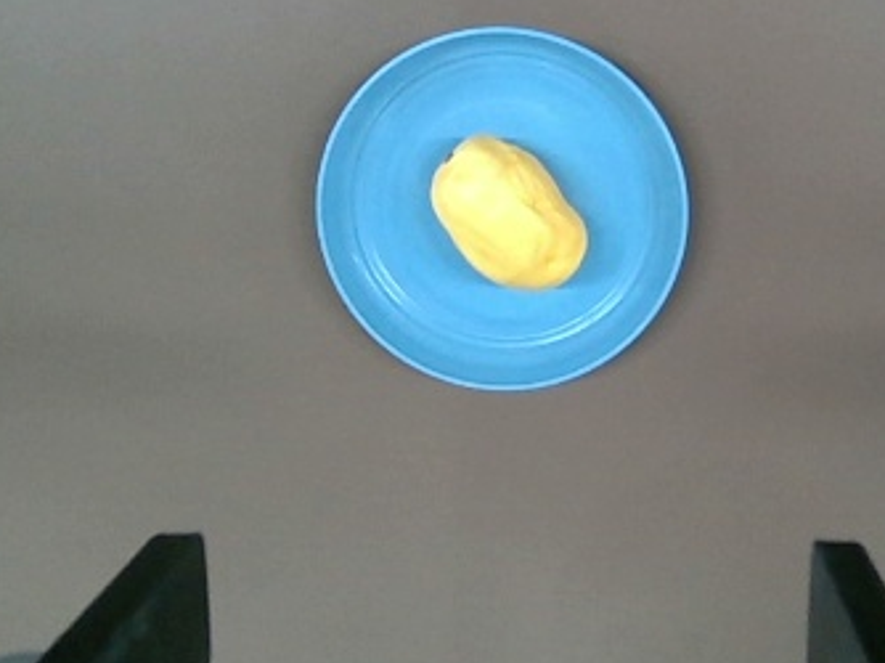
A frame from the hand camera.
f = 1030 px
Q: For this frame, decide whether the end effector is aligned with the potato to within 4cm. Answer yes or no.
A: yes
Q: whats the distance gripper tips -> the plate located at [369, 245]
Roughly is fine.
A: 42cm
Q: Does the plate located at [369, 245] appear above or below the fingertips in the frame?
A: above
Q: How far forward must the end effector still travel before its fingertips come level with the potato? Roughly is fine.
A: 36cm
